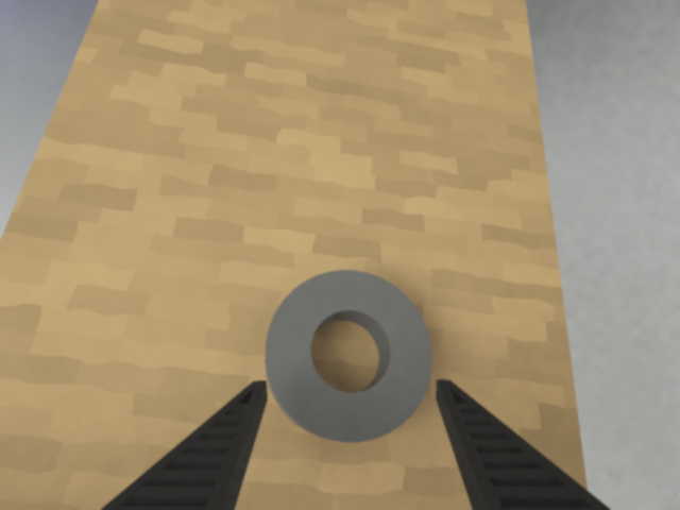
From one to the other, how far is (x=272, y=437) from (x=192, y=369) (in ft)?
0.14

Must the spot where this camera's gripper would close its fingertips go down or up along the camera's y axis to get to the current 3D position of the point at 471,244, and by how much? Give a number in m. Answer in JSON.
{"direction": "up", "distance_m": 0.050}

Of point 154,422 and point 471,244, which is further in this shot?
point 471,244

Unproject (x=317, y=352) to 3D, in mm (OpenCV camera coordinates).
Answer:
(-10, 42, 185)

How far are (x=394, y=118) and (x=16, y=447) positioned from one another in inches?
8.79

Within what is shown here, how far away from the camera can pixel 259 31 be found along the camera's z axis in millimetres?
246

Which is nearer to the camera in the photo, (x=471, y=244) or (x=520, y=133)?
(x=471, y=244)

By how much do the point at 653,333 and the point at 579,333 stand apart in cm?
4.2

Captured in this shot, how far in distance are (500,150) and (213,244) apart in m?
0.17

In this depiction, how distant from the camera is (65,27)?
22.5 cm

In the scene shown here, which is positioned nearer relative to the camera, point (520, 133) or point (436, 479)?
point (436, 479)

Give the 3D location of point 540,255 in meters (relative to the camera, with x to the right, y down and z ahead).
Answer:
(0.104, 0.000, 0.222)

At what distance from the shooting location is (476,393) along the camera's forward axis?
0.19m

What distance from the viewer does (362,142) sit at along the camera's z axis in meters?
0.23

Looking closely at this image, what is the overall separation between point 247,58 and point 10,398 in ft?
0.63

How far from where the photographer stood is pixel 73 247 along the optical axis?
18.4cm

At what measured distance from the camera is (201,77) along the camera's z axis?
0.745ft

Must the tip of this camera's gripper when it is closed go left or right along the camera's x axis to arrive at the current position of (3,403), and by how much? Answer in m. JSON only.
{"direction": "left", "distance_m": 0.128}

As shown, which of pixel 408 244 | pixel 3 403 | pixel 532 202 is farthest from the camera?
pixel 532 202

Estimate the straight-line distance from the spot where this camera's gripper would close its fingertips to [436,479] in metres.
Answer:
0.07

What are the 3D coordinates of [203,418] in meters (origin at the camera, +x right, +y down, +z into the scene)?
(-0.054, 0.064, 0.168)

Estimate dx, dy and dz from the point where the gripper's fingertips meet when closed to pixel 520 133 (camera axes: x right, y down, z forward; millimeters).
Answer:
(101, -116, 109)

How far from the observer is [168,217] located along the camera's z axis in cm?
19.6

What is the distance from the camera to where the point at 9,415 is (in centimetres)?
15.8

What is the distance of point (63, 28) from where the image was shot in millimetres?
225

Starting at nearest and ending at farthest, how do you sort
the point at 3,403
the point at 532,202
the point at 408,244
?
the point at 3,403
the point at 408,244
the point at 532,202

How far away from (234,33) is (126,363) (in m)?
0.18
